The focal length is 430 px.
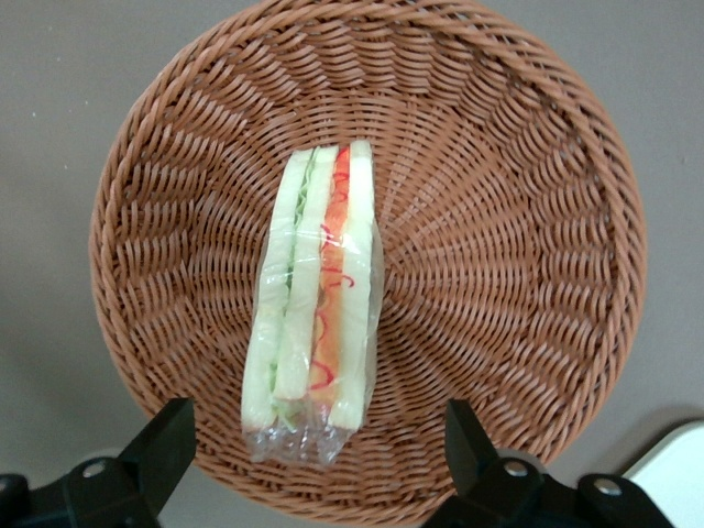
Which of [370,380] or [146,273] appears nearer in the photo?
[370,380]

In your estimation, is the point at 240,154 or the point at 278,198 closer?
the point at 278,198

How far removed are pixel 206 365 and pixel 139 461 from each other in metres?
0.171

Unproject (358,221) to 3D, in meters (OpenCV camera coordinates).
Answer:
(0.001, -0.023, 0.203)

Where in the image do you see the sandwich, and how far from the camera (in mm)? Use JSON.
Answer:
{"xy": [317, 303], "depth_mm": 182}

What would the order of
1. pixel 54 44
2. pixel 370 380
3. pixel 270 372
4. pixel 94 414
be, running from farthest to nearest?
pixel 94 414
pixel 54 44
pixel 370 380
pixel 270 372

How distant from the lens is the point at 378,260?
0.712ft

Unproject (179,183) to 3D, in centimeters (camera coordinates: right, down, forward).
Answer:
(-10.3, -5.1, 24.9)

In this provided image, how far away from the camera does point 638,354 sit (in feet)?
0.920

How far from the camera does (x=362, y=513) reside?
9.91 inches

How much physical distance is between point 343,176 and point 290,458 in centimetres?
13.4

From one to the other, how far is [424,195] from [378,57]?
0.260 feet

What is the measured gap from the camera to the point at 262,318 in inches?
7.11

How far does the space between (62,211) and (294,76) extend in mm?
183

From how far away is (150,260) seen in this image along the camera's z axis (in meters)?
0.256

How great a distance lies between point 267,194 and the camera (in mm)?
257

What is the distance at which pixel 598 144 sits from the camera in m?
0.199

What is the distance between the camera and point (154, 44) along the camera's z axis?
0.260 metres
